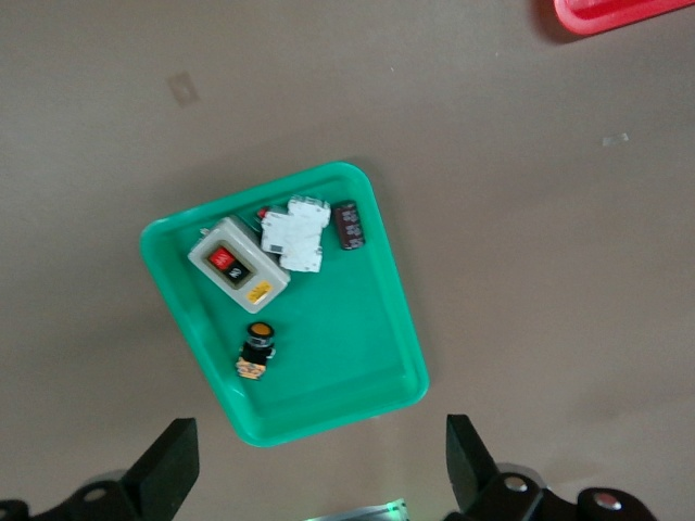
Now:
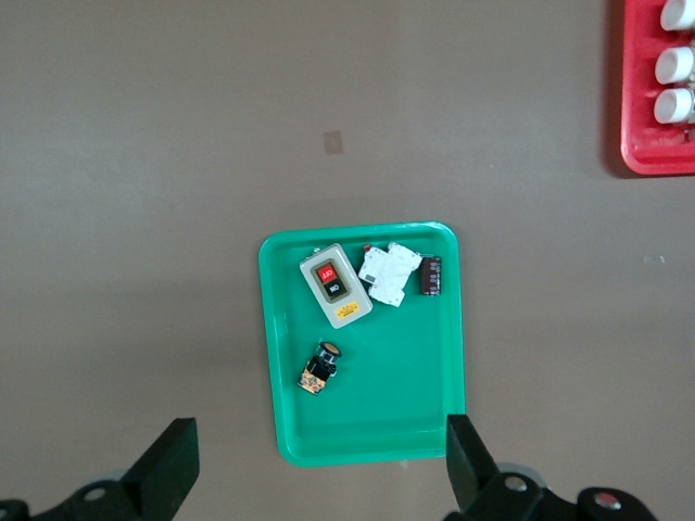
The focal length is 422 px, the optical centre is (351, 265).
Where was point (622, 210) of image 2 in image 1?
[568, 85]
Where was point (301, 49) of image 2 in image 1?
out of view
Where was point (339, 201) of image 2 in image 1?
[216, 162]
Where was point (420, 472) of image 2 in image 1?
[393, 419]
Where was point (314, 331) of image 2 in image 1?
[237, 314]
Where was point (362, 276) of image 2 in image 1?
[266, 248]
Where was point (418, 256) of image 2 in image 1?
[325, 209]
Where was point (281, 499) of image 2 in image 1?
[262, 473]
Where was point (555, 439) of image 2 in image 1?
[526, 357]
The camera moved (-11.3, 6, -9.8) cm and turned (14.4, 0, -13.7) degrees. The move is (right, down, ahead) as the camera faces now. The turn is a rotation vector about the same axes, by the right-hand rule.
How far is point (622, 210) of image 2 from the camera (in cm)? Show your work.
Match in image 1: (568, 85)
Lens distortion: small
Corrected for the turn = (568, 85) rotated by (-14.4, 0, 13.7) degrees = (578, 251)
Disparity in x = 578 − 622 = -44 px
Pixels from centre = 578 − 351 = 227 px
Depth = (focal length × move right − pixels from centre × move ahead) ÷ disparity = (422 × (-11.3) − 227 × (-9.8)) ÷ (-44) = (-4768.6 − (-2224.6)) ÷ (-44) = -2544 ÷ (-44) = 57.8 cm
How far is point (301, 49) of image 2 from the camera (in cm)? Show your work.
Match in image 1: out of view, so can't triangulate
Depth by eye ≈ 54.5 cm
